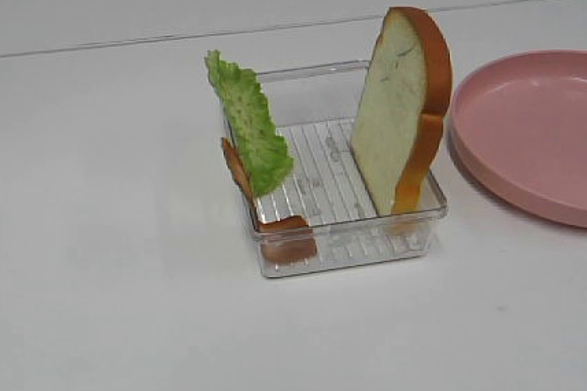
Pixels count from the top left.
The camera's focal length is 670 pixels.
Which way should the camera pan to push the plate at (578, 137) out of the frame as quickly as possible: left or right?
left
Suppose a camera move to centre the plate at (578, 137) is too large. Which side of centre will the plate at (578, 137) end up on, right or left?
left
